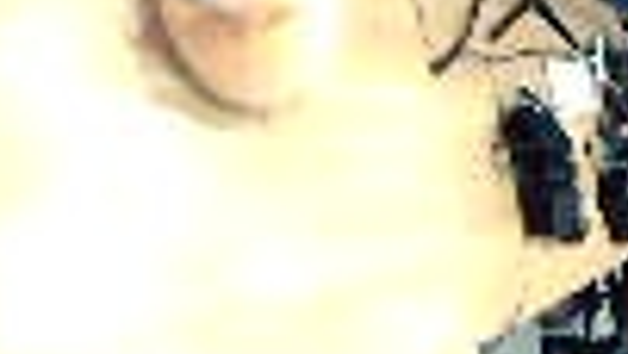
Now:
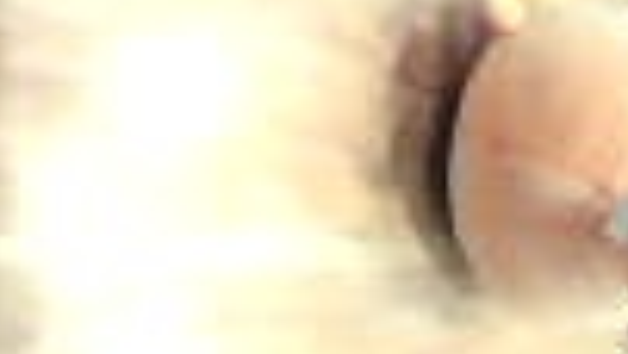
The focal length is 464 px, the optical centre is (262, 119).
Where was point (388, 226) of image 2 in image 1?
[146, 65]
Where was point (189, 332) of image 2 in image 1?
[40, 103]
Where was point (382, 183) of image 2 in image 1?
[138, 44]
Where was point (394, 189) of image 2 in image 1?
[147, 47]
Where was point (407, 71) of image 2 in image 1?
out of view
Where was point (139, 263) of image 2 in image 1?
[16, 72]
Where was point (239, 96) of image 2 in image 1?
[55, 8]
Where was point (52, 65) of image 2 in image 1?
out of view
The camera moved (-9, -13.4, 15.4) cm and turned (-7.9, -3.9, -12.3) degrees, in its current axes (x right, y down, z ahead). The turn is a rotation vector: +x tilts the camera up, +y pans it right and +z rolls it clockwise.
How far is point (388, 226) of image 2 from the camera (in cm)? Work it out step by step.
Same point in image 1: (146, 65)
Lens distortion: small
Without the rotation = (146, 65) rotated by (7.9, 3.9, 12.3) degrees = (197, -20)
Disparity in y = -20 - 226 = -246 px
Pixels from centre = -20 - 119 = -139 px
Depth = (focal length × move down - pixels from centre × move ahead) / disparity = (464 × (-13.4) - (-139) × 15.4) / (-246) = (-6217.6 - (-2140.6)) / (-246) = -4077 / (-246) = 16.6 cm
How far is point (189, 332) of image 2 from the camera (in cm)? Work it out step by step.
Same point in image 1: (40, 103)
Lens distortion: too large to triangulate
Estimated depth ≈ 12.1 cm
